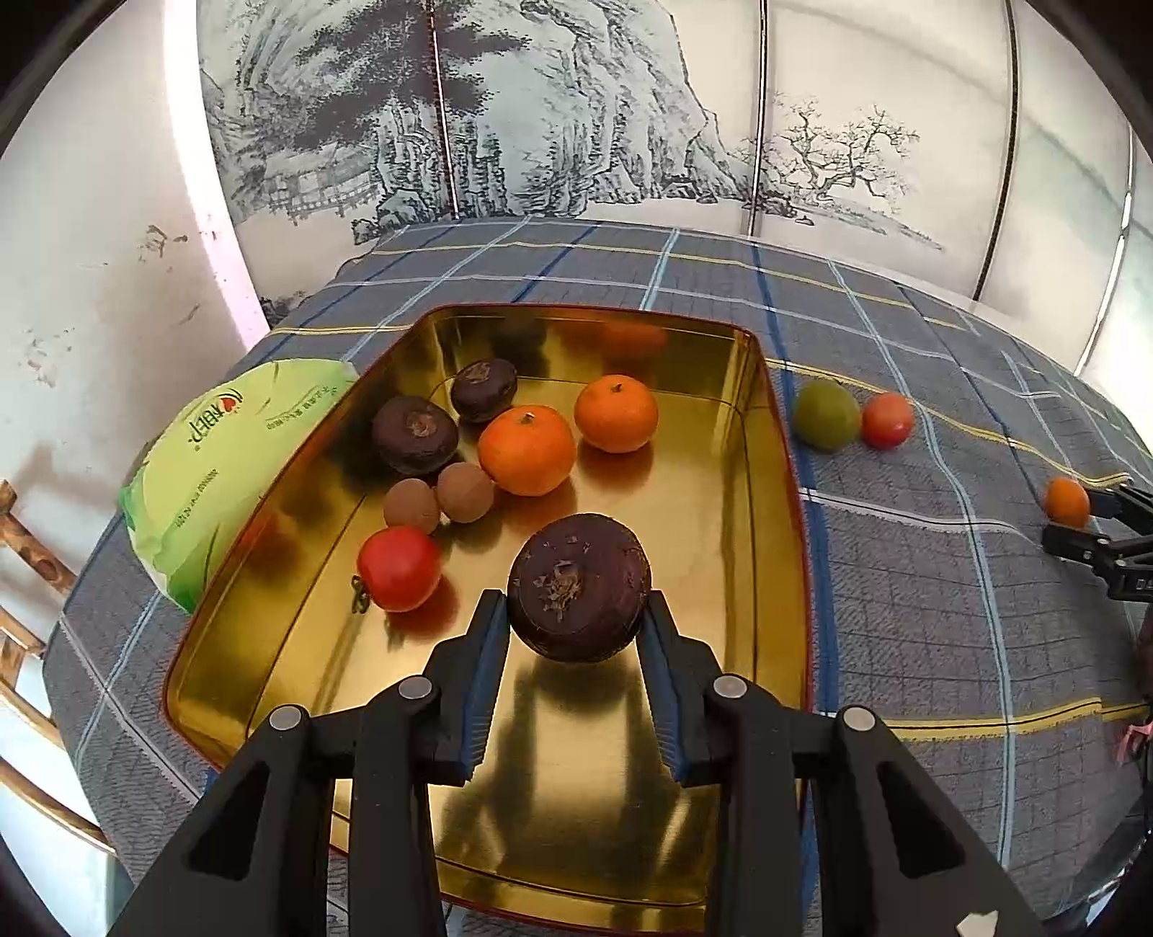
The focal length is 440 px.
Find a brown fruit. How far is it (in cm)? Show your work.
Pixel: (466, 492)
Opposite edges: (444, 469), (483, 515)
Size in pixels = √((483 - 444)² + (515 - 469)²) = 60 px
True size ≈ 2.5 cm
Distance from the camera = focal length × true size / size in pixels = 440 × 2.5 / 60 = 18.3 cm
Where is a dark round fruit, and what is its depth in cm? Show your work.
Pixel: (578, 580)
Opposite edges: (556, 659), (600, 514)
Size in pixels = √((600 - 556)² + (659 - 514)²) = 152 px
True size ≈ 3.9 cm
Distance from the camera = focal length × true size / size in pixels = 440 × 3.9 / 152 = 11.3 cm
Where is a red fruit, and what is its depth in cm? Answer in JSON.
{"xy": [398, 564], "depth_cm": 14.2}
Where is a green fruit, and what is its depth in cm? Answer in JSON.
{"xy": [826, 414], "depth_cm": 19.3}
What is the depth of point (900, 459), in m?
0.21
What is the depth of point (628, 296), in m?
0.34
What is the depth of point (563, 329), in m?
0.23
